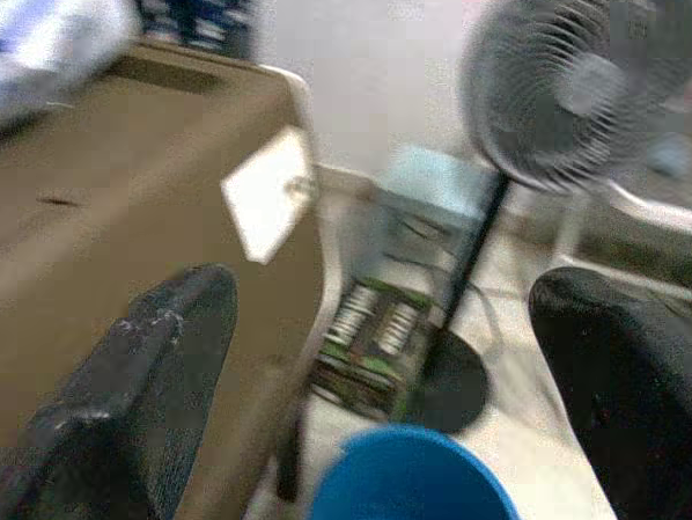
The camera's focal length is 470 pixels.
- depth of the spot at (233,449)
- ~10.5 in
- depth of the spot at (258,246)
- ~10.8 in
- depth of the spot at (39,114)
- ~10.1 in
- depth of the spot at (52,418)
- ~2.2 in
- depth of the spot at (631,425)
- ~2.7 in
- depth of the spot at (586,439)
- ~3.2 in
